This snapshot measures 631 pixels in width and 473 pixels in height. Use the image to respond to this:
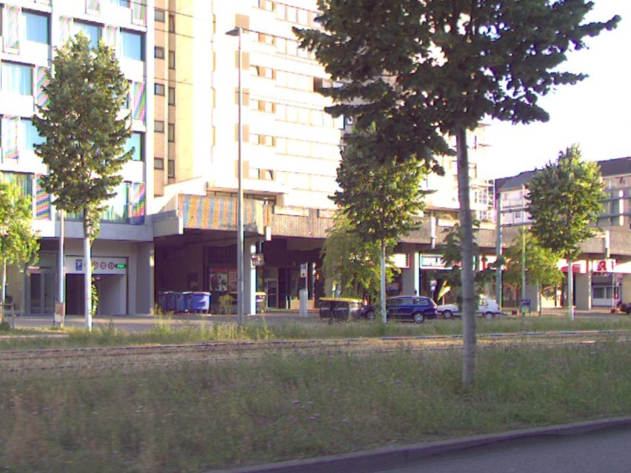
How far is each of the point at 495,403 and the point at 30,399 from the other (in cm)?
486

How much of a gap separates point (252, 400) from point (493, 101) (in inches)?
173

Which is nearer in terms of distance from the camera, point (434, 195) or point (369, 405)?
point (369, 405)

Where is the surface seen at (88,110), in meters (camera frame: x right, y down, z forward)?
(-5.31, -2.86, 16.61)

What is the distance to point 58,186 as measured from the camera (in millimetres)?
16326

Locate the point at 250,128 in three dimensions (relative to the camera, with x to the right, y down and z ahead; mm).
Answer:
(-5503, -8603, 61131)

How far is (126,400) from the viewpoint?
7500 mm

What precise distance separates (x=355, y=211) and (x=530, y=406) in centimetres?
1691

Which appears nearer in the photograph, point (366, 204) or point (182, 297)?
point (366, 204)

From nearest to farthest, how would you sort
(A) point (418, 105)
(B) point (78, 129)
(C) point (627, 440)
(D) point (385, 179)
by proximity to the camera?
1. (C) point (627, 440)
2. (A) point (418, 105)
3. (B) point (78, 129)
4. (D) point (385, 179)

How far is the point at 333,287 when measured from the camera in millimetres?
50889

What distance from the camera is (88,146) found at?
1669cm

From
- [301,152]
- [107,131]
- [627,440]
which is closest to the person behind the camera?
[627,440]

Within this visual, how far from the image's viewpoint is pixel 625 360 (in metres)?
10.5

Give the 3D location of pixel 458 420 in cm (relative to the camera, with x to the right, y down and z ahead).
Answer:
(129, 165, 714)

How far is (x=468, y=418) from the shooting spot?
23.6ft

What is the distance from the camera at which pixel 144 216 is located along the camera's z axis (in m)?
41.2

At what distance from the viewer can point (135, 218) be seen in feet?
134

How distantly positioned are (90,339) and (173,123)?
42712mm

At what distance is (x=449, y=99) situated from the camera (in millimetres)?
8437

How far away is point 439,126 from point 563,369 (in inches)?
147

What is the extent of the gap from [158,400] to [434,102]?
4691 mm

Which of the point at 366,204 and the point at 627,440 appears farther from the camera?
the point at 366,204
